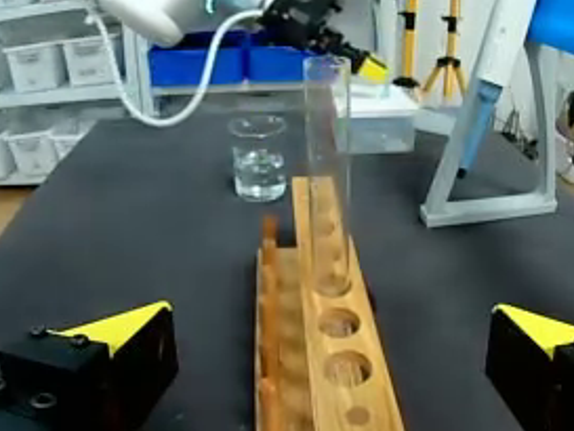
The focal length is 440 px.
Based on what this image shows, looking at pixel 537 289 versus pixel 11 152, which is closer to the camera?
pixel 537 289

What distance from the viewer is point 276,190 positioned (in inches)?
19.89

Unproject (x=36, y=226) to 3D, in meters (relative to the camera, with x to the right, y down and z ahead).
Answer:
(-0.293, 0.021, 0.462)

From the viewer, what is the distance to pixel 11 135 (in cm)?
194.5

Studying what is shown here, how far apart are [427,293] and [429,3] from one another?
2275mm

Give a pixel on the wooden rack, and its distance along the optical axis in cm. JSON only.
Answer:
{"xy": [326, 390], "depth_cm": 18.3}

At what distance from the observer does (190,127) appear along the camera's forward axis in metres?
0.73

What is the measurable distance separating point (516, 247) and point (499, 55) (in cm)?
19.4

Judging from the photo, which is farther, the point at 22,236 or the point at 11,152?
the point at 11,152

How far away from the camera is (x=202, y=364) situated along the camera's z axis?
0.998 feet

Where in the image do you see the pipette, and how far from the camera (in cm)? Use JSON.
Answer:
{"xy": [493, 74], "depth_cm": 31.7}

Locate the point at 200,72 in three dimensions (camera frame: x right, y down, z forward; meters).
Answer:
(-0.374, -0.594, 1.791)

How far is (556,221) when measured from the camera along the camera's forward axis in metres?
0.43

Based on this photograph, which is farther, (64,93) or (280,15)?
(64,93)

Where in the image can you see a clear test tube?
(331,137)

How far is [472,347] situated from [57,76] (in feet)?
7.06

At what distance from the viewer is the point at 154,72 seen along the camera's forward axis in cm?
178.1

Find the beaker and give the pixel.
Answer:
[259, 158]

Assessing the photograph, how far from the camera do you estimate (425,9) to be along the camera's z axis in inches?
85.60

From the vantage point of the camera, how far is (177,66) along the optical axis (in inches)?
69.64

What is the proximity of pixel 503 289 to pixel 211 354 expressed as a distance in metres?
0.25
